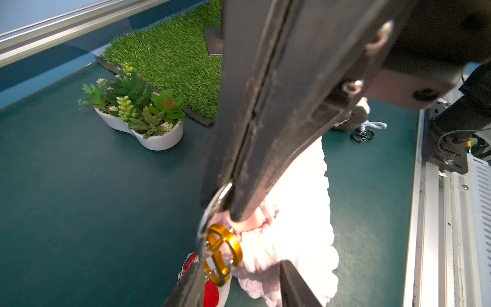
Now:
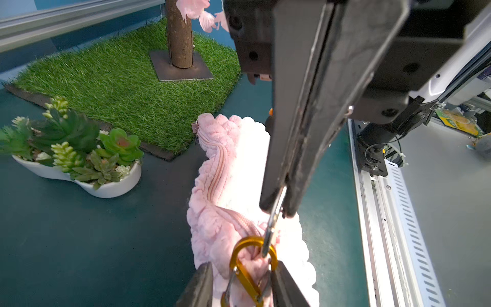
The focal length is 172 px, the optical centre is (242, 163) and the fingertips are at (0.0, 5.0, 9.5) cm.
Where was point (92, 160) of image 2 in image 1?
[144, 113]
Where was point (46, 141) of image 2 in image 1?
[115, 96]
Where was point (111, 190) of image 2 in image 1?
[157, 143]
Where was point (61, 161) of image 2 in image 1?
[122, 111]
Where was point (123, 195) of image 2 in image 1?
[166, 150]
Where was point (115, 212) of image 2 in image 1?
[159, 163]
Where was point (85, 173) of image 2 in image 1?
[138, 124]
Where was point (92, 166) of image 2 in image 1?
[144, 119]
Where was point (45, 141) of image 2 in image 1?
[114, 95]
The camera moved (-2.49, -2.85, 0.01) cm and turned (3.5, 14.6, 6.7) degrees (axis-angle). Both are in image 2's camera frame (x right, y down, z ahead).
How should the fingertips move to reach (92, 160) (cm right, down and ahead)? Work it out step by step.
Same point in image 1: (144, 113)
Lens distortion: small, but non-square pixels can throw off triangulation
Depth by eye ≈ 20.2 cm
Right of the camera ≈ -17.7 cm
Down from the camera ≈ -0.5 cm
Offset = (right, down, depth) - fingertips = (-17.7, -0.5, 20.2) - (0.0, 5.0, 9.5) = (-17.7, -5.5, 10.7) cm
Between the fingers? no
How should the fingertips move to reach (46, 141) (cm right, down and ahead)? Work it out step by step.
Same point in image 1: (115, 96)
Lens distortion: small, but non-square pixels can throw off triangulation
Depth by eye ≈ 19.4 cm
Right of the camera = (x - centre x) × depth / focal length = (46 - 242) × 19.4 / 172 = -22.1 cm
Down from the camera = (y - centre y) × depth / focal length = (141 - 163) × 19.4 / 172 = -2.5 cm
Offset = (right, down, depth) - fingertips = (-22.1, -2.5, 19.4) - (0.0, 5.0, 9.5) = (-22.1, -7.5, 9.9) cm
Between the fingers? no
